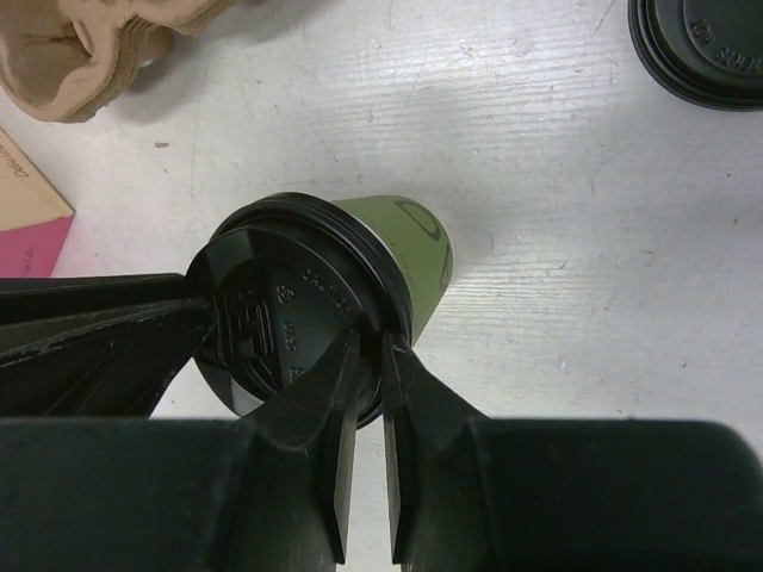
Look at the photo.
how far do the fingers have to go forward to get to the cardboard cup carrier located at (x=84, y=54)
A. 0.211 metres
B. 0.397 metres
A.
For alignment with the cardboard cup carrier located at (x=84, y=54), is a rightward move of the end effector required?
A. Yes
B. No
B.
